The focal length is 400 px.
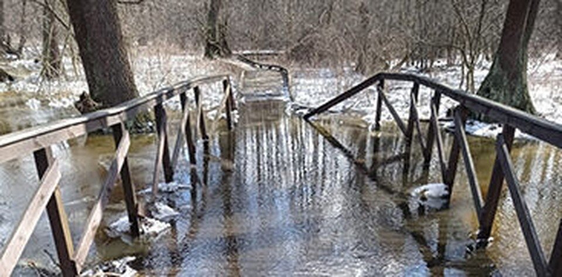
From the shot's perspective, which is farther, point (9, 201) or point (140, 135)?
point (140, 135)

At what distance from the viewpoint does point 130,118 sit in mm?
3971

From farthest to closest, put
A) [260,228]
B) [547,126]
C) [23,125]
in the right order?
[23,125], [260,228], [547,126]

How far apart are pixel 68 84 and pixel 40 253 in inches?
534

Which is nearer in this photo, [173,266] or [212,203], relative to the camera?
[173,266]

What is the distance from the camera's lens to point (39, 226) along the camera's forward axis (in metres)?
4.07

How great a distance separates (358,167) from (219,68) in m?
13.3

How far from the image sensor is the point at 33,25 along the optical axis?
23031 mm

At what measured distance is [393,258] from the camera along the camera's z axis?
339 centimetres

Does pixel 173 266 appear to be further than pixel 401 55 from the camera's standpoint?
No

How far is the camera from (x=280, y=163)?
6074 millimetres

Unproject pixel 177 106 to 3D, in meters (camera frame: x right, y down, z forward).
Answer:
(-3.13, -0.96, 12.16)

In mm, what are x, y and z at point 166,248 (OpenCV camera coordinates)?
(-1031, 992, 3613)

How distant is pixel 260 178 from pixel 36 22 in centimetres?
2107

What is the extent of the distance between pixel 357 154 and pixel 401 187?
5.00 ft

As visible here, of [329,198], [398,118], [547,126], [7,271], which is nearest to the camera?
[7,271]

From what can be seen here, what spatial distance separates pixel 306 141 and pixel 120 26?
14.7 feet

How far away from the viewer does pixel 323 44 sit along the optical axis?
1798 cm

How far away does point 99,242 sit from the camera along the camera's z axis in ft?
12.3

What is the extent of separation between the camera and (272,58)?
24.9 m

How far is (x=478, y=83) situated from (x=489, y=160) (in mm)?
10468

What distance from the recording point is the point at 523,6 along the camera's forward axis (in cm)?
818

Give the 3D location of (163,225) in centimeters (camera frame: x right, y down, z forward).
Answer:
(-118, 87, 401)
